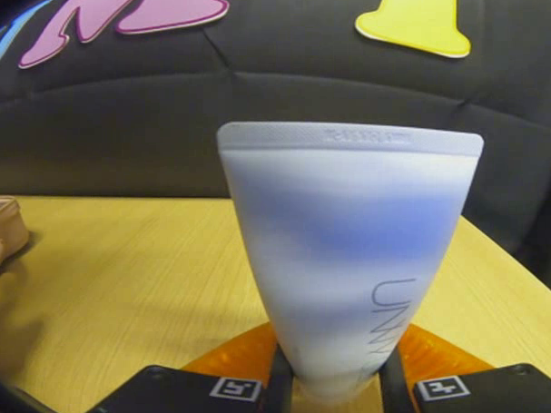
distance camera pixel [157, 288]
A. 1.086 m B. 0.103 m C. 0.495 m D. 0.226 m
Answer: D
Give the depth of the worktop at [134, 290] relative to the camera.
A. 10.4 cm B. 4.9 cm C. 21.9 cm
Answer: C
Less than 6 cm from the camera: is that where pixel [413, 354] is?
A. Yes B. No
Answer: B
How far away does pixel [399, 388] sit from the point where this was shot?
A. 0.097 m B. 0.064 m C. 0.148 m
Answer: B
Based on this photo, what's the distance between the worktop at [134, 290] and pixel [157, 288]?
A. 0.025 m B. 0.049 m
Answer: A
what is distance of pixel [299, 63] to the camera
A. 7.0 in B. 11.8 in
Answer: B
